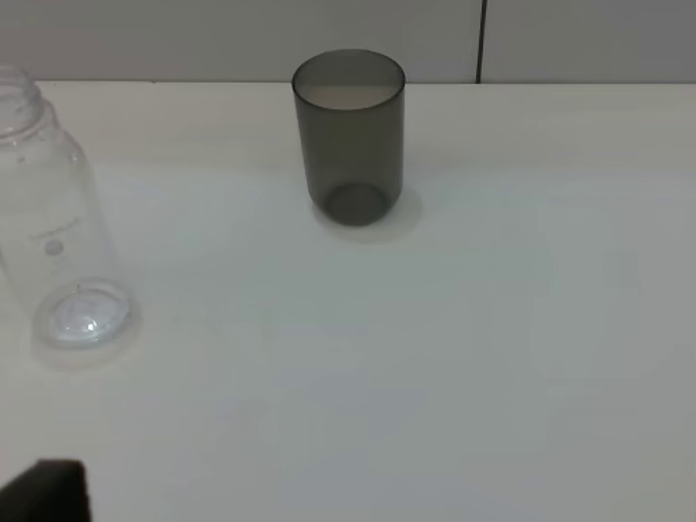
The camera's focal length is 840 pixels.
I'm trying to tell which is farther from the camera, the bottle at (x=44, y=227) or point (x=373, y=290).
point (x=373, y=290)

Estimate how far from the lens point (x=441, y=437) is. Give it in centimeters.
42.6

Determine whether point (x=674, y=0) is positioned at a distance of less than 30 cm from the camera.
No

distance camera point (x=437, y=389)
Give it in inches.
17.6

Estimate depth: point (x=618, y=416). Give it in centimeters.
42.5

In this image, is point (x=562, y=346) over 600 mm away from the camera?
No

